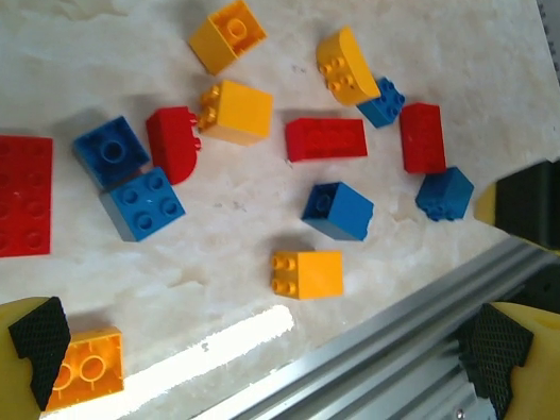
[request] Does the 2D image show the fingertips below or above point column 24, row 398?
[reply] Above.
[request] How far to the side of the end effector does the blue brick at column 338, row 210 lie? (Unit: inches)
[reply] 2.0 in to the right.
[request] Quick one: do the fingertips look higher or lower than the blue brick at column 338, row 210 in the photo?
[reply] Lower.
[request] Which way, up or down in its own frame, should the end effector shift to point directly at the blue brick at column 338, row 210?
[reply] Down.
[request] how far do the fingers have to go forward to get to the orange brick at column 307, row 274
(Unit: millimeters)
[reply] About 155 mm.
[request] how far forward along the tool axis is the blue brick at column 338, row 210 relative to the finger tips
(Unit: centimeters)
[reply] About 19.2 cm.
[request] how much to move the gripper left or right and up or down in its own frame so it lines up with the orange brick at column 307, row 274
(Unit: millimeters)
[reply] 26 mm to the right; 118 mm down.
